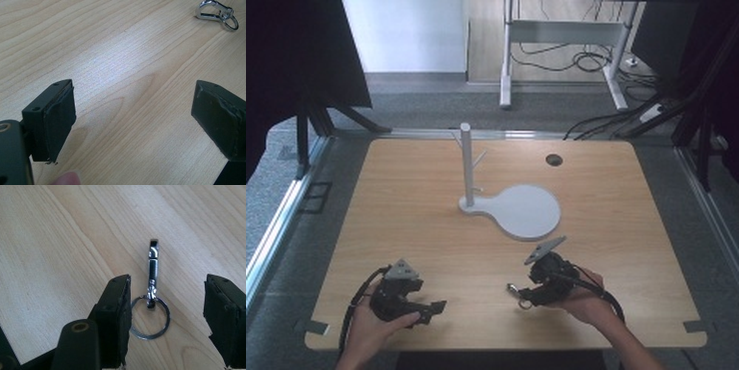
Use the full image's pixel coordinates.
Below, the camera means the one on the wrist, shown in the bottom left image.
The camera is separated from the wooden table at x=245, y=236 by 14.2 centimetres.
The spot at pixel x=240, y=249 has a depth from the camera of 14.1 centimetres.
The spot at pixel x=168, y=270 sits 14.9 centimetres from the camera.
Subtracting the depth of the spot at pixel x=167, y=357 from that of the spot at pixel x=156, y=228 gives 2.1 centimetres.
The spot at pixel x=124, y=287 sits 9.0 centimetres from the camera.
In this image, the depth of the spot at pixel x=70, y=348 is roughly 6.2 centimetres.
The estimated depth of the spot at pixel x=5, y=243 from the camera is 18.0 centimetres.
